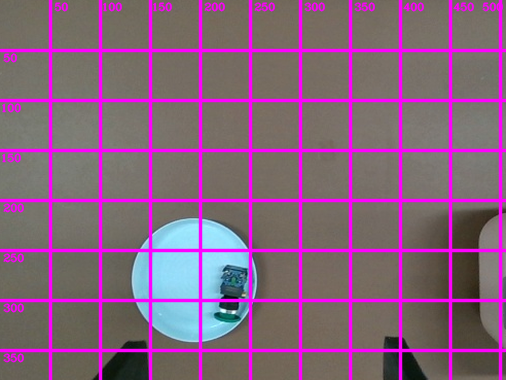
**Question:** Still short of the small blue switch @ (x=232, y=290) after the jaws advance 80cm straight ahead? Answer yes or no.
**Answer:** no

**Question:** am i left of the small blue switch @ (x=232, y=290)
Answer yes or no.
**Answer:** no

